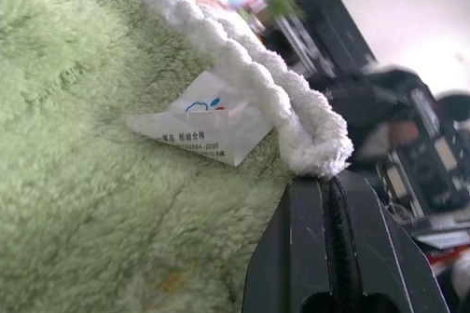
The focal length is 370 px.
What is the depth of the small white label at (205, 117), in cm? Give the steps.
Physical size: about 2.4 cm
Edge pixels: (179, 147), (233, 87)
Size in pixels = sqrt((233 - 179)^2 + (147 - 87)^2) = 81 px
Depth = focal length * physical size / size in pixels = 370 * 2.4 / 81 = 11.0 cm
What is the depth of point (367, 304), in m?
0.061
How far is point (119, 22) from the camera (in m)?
0.119
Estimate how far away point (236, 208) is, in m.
0.095
